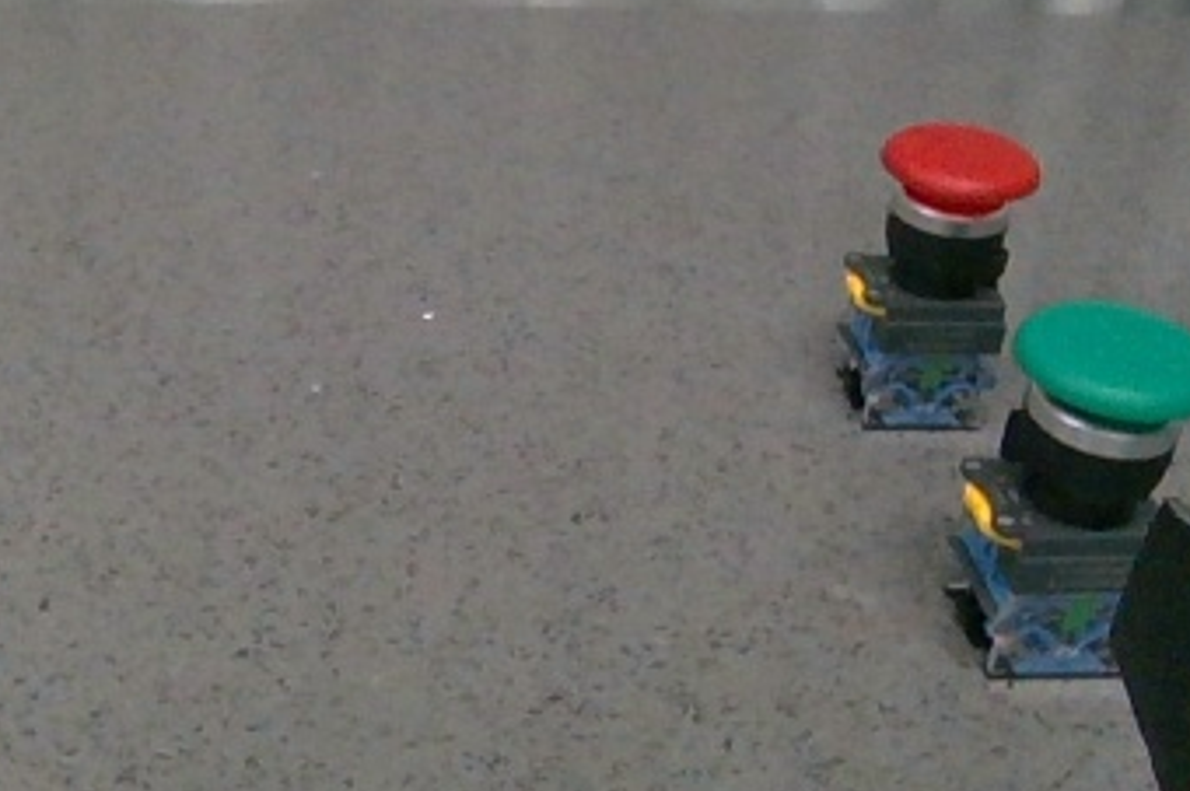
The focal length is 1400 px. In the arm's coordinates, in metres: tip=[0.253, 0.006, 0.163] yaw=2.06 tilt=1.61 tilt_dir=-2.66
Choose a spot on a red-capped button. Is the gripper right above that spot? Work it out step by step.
Red-capped button: pixel (957, 166)
Where the gripper would land: below the picture
Gap right in the picture ~ 0.132 m
Gap up in the picture ~ 0.236 m
Picture right, in the arm's axes = (cos(yaw), sin(yaw)) = (cos(2.06), sin(2.06)) = (-0.470, 0.883)
Picture up, in the arm's axes = (-sin(yaw), cos(yaw)) = (-0.883, -0.470)
Move = gap right * picture right + gap up * picture up = 0.132 * (-0.470, 0.883) + 0.236 * (-0.883, -0.470) = (-0.270, 0.006) m
Target = tip + move = (0.253, 0.006) + (-0.270, 0.006) = (-0.017, 0.012) m
Distance to move = sqrt((-0.270)**2 + 0.006**2) = 0.270 m
Lined up (within 0.02 m)? 0.270 >= 0.02, so no
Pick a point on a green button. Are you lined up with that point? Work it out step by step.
Green button: pixel (1121, 365)
Where the gripper would land: below the picture
Gap right in the picture ~ 0.134 m
Gap up in the picture ~ 0.149 m
Picture right, in the arm's axes = (cos(yaw), sin(yaw)) = (cos(2.06), sin(2.06)) = (-0.470, 0.883)
Picture up, in the arm's axes = (-sin(yaw), cos(yaw)) = (-0.883, -0.470)
Move = gap right * picture right + gap up * picture up = 0.134 * (-0.470, 0.883) + 0.149 * (-0.883, -0.470) = (-0.195, 0.048) m
Target = tip + move = (0.253, 0.006) + (-0.195, 0.048) = (0.058, 0.054) m
Distance to move = sqrt((-0.195)**2 + 0.048**2) = 0.201 m
Lined up (within 0.02 m)? 0.201 >= 0.02, so no
